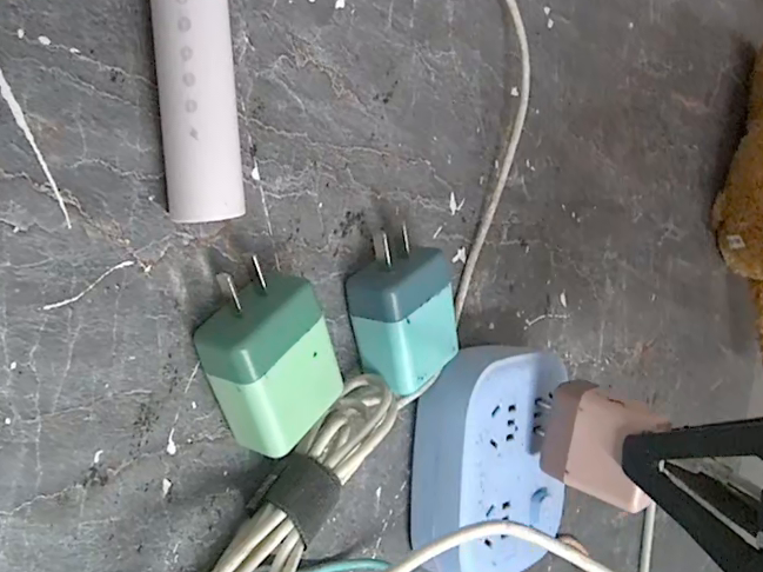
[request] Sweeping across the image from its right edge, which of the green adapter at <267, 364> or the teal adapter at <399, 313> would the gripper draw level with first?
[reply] the teal adapter
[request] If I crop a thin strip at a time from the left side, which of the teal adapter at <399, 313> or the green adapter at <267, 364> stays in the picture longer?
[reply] the teal adapter
